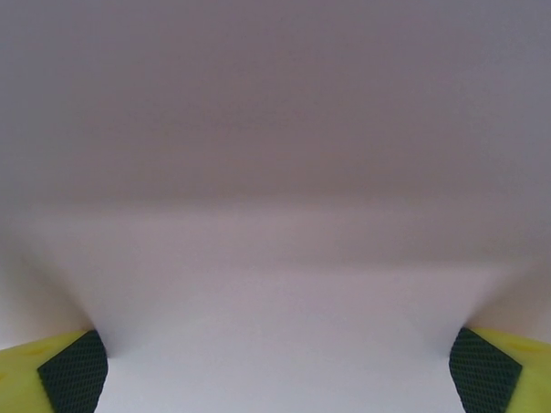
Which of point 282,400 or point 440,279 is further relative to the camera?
point 282,400

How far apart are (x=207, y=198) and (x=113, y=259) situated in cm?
2.6

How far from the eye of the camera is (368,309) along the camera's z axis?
0.276 ft

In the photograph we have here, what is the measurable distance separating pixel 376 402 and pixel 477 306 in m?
0.047

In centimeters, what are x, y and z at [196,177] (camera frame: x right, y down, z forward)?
(-1.4, -0.5, 6.4)

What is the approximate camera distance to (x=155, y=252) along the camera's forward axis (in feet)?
0.243

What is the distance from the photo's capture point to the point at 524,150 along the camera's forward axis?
62 millimetres

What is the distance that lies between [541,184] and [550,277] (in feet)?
0.087

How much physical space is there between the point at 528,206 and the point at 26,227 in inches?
3.85

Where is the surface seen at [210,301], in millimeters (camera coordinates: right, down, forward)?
(-15, 22, 82)

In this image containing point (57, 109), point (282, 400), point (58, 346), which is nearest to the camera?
point (57, 109)

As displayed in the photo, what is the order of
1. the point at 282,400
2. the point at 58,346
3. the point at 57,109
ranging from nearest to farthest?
the point at 57,109 → the point at 58,346 → the point at 282,400

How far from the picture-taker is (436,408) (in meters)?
0.110

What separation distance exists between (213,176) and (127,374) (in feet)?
0.230

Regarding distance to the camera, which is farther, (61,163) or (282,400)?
(282,400)

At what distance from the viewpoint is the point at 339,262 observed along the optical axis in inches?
2.99

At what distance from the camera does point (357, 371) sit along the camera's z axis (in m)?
0.099

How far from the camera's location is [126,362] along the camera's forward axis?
0.315ft

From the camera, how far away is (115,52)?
52mm

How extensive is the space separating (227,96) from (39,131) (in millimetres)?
32

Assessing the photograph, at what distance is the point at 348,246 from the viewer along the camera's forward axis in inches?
2.89

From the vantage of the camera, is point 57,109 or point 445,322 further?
point 445,322

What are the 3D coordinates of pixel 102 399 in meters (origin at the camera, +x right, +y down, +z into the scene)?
(-0.053, 0.059, 0.107)
